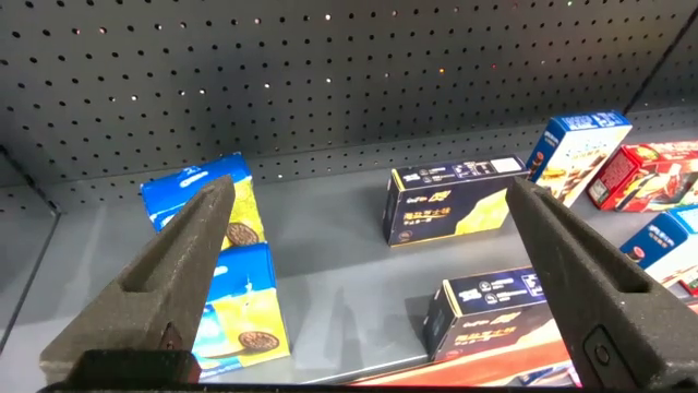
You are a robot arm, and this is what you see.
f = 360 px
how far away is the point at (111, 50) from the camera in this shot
36.1 cm
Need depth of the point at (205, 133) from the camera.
45.4 cm
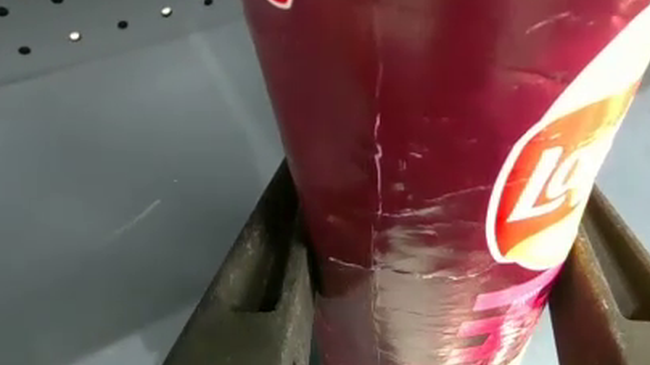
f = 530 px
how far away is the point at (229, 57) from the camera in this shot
30.1 cm
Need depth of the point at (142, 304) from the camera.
22.4 cm
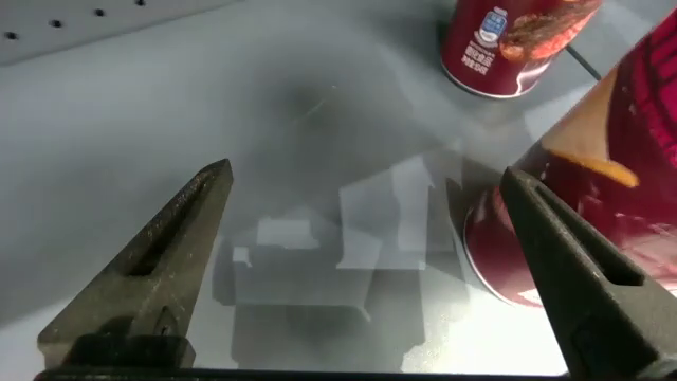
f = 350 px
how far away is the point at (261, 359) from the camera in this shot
14.9 cm
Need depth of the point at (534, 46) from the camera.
18.2 cm
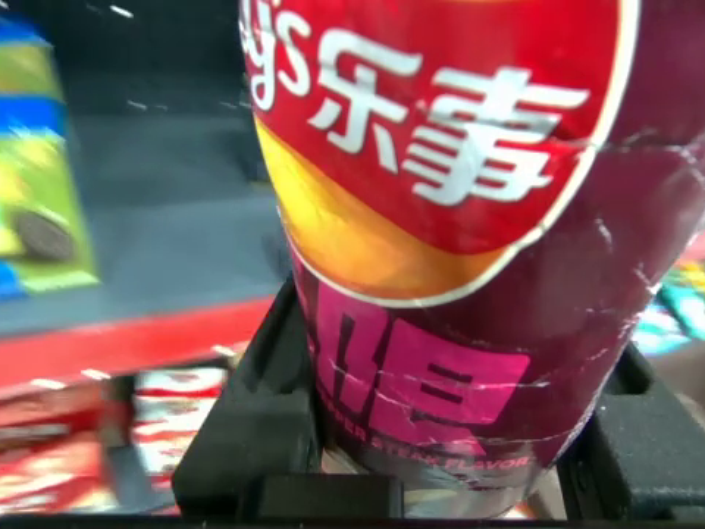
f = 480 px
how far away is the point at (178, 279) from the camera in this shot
40.1 cm
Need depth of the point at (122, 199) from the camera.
45.3 cm
